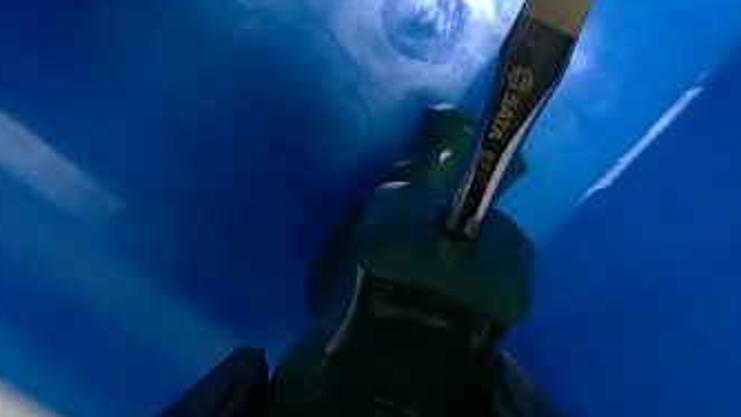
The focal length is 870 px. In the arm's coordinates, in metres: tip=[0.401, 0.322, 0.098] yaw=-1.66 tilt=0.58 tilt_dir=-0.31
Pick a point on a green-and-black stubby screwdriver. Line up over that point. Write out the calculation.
Green-and-black stubby screwdriver: at (422, 260)
Going straight down, the gripper lands at: (374, 369)
Error right in the image ≈ 0.005 m
Error up in the image ≈ 0.026 m
Image right, in the arm's axes = (cos(yaw), sin(yaw)) = (cos(-1.66), sin(-1.66)) = (-0.089, -0.996)
Image up, in the arm's axes = (-sin(yaw), cos(yaw)) = (0.996, -0.089)
Move = error right · image right + error up · image up = 0.005 · (-0.089, -0.996) + 0.026 · (0.996, -0.089) = (0.025, -0.007) m
New position = tip + move = (0.401, 0.322) + (0.025, -0.007) = (0.426, 0.315) m
Length of the move = √(0.025² + (-0.007)²) = 0.026 m
Lined up before the move (within 0.02 m)? 0.026 ≥ 0.02, so no
